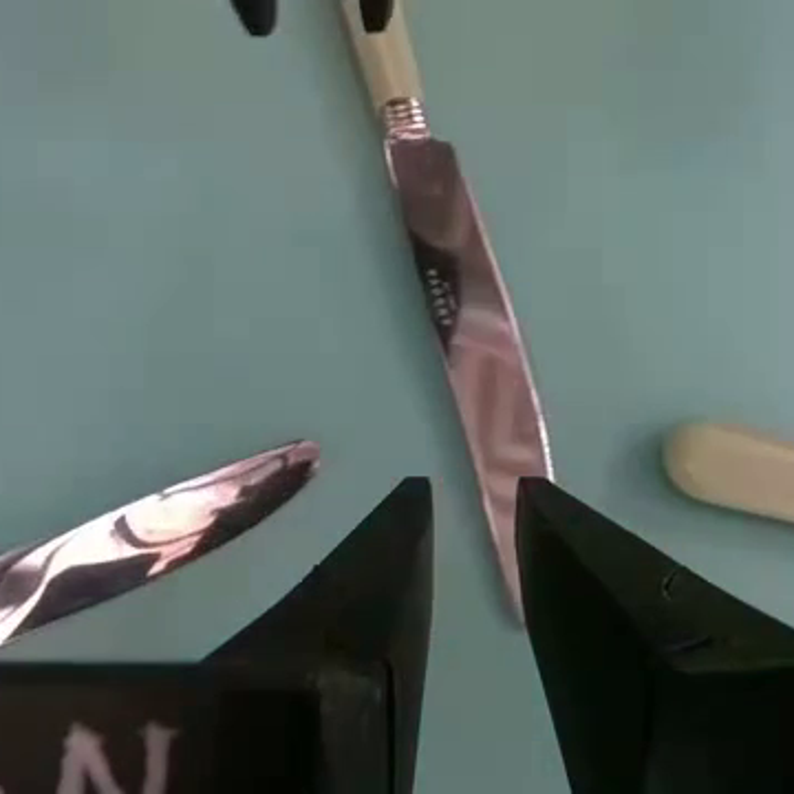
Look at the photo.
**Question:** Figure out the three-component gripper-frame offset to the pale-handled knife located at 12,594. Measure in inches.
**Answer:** left 3.4; down 1.0; forward 0.6

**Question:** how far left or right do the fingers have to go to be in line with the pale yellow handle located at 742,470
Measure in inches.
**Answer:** right 2.2

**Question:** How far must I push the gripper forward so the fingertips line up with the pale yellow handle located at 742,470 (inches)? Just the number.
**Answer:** 1.4

